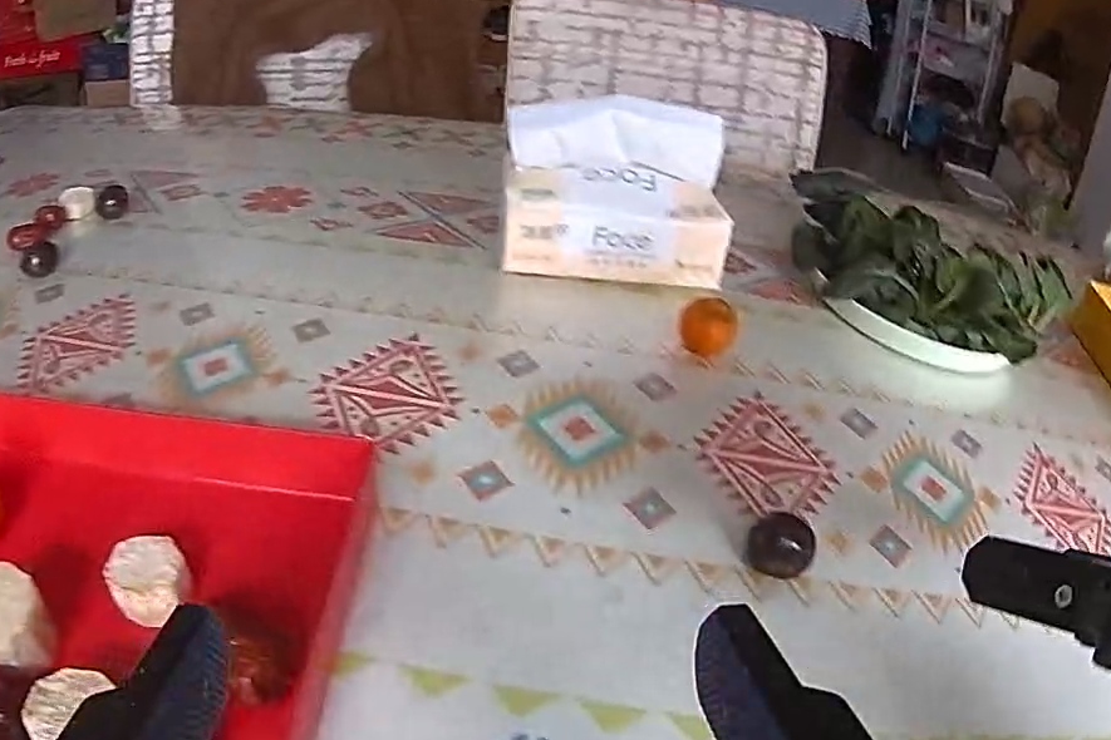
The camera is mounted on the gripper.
in the photo, does the tissue box near (609, 222) have to go down or up to get to the dark fruit near (783, 539)? -> Down
Is the tissue box near (609, 222) wider than a width of 1.2 inches? -> Yes
The tissue box near (609, 222) is the target. Does the dark fruit near (783, 539) need to go farther from the camera or closer to it to reach it? Answer with one word. -> Farther
quick depth q: does the red tray near (268, 512) need to go farther from the cam or closer to the cam to get to the tissue box near (609, 222)? -> Farther
If the red tray near (268, 512) stays put, which way does the tissue box near (609, 222) go to reach it, right or left? -> Left
To reach the red tray near (268, 512), does the dark fruit near (783, 539) need to go left or right, judging by the image? -> Left
On the screen, to get to the red tray near (268, 512), which vertical direction does the tissue box near (609, 222) need to take? -> Down
